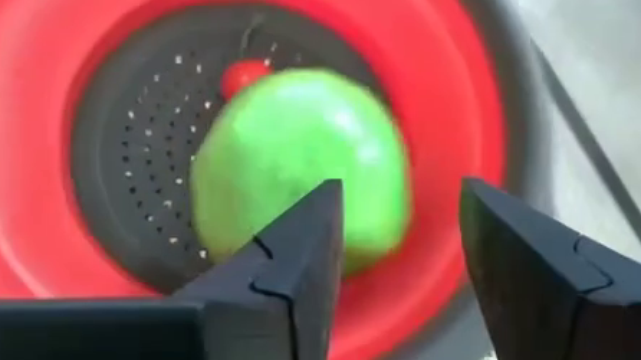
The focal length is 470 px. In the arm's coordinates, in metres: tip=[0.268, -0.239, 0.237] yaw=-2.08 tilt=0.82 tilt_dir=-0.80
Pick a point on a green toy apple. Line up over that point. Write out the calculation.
Green toy apple: pixel (303, 131)
Where the gripper would land: (365, 234)
Offset right in the picture ≈ -0.022 m
Offset up in the picture ≈ 0.029 m
Picture right, in the arm's axes = (cos(yaw), sin(yaw)) = (cos(-2.08), sin(-2.08)) = (-0.487, -0.873)
Picture up, in the arm's axes = (-sin(yaw), cos(yaw)) = (0.873, -0.487)
Move = offset right × picture right + offset up × picture up = -0.022 × (-0.487, -0.873) + 0.029 × (0.873, -0.487) = (0.036, 0.005) m
Target = tip + move = (0.268, -0.239) + (0.036, 0.005) = (0.304, -0.234) m
Length of the move = √(0.036² + 0.005²) = 0.036 m
Lined up already (within 0.02 m)? 0.036 ≥ 0.02, so no
